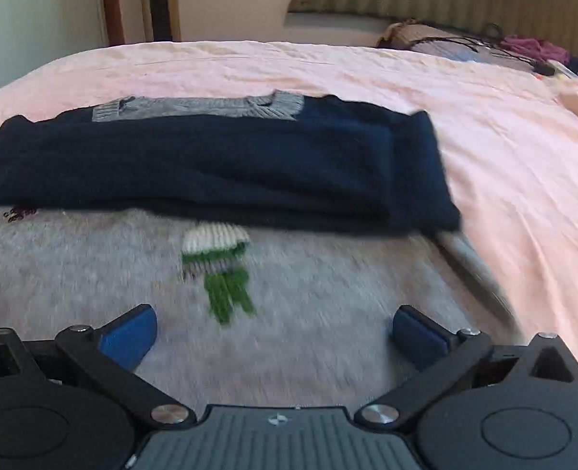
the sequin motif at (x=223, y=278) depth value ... 16 centimetres
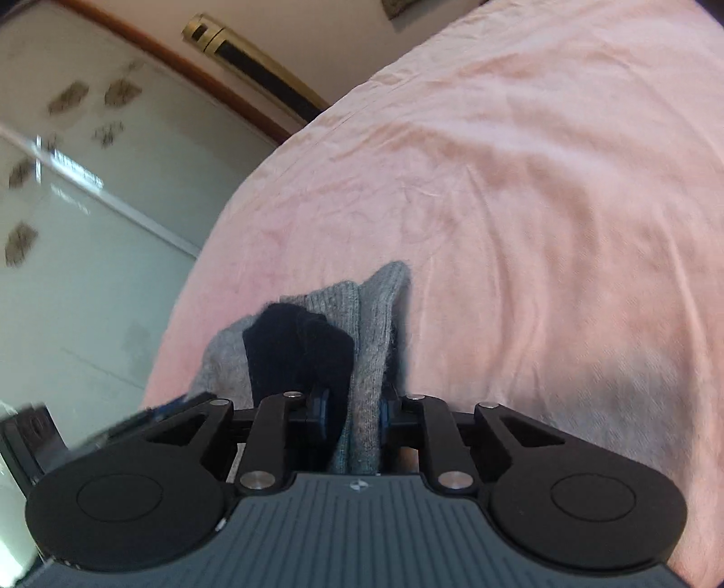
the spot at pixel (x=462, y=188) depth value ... 19 centimetres
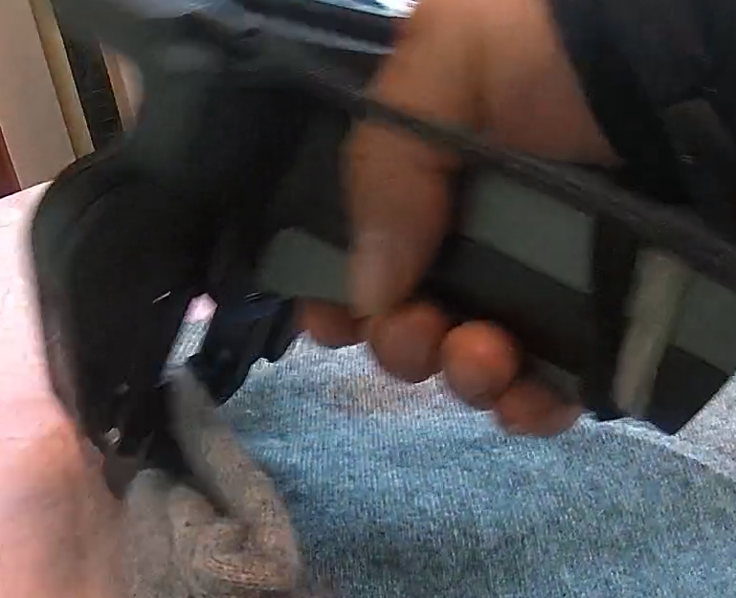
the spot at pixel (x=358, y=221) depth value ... 13 centimetres
